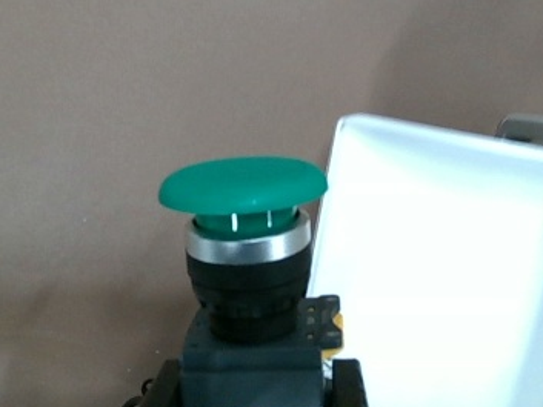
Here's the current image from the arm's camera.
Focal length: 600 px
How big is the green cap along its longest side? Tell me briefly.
3.7 cm, roughly.
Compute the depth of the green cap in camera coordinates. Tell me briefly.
13.5 cm or so.
